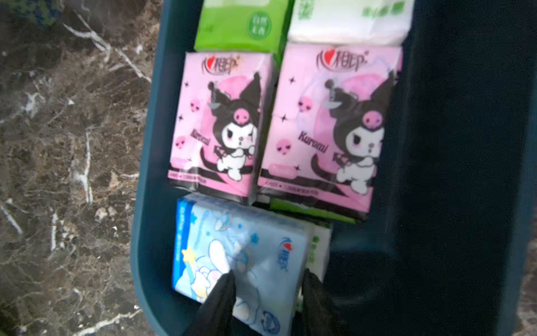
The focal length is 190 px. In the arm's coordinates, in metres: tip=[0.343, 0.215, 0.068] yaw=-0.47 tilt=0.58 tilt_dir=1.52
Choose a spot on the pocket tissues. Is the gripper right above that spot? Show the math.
Pocket tissues: pixel (220, 121)
Going straight down, the gripper lands at: (266, 280)
Offset right in the picture ~ -0.023 m
Offset up in the picture ~ 0.075 m
Picture right, in the arm's axes = (cos(yaw), sin(yaw)) = (cos(-0.47), sin(-0.47)) = (0.892, -0.453)
Picture up, in the arm's axes = (-sin(yaw), cos(yaw)) = (0.453, 0.892)
Move = offset right * picture right + offset up * picture up = -0.023 * (0.892, -0.453) + 0.075 * (0.453, 0.892) = (0.013, 0.077) m
New position = tip + move = (0.343, 0.215) + (0.013, 0.077) = (0.356, 0.292) m
Distance to move = sqrt(0.013**2 + 0.077**2) = 0.078 m
Lined up (within 0.02 m)? 0.078 >= 0.02, so no
